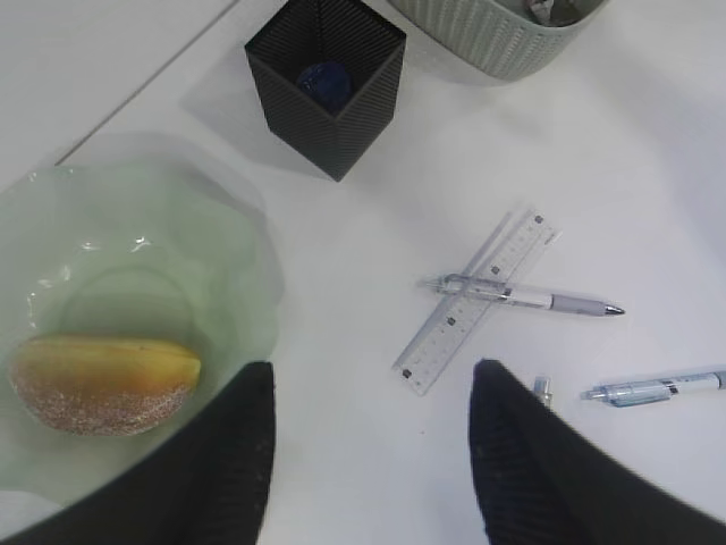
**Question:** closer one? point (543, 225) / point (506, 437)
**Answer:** point (506, 437)

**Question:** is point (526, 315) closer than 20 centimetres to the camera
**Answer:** no

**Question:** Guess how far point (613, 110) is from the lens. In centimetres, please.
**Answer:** 45.7 centimetres

